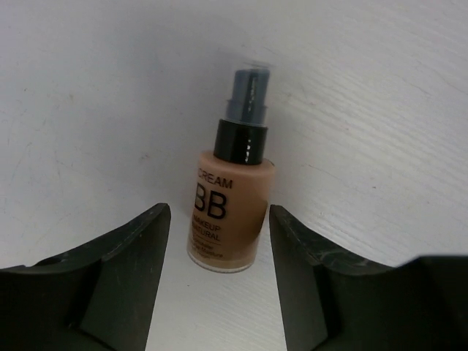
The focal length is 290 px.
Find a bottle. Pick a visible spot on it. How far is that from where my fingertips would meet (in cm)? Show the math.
Where the fingertips would meet: at (218, 210), depth ~ 14.9 cm
Bottle: at (235, 175), depth ~ 11.6 cm
Forward = object depth - fingertip depth = 11.6 - 14.9 = -3.3 cm
Right of the fingertips ~ 0.8 cm
Down from the fingertips ~ -1.8 cm
Distance = sqrt(forward**2 + right**2 + down**2) = sqrt((-3.3)**2 + 0.8**2 + (-1.8)**2) = 3.8 cm
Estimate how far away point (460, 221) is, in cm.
15.1
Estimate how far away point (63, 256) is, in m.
0.081
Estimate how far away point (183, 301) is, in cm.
18.6
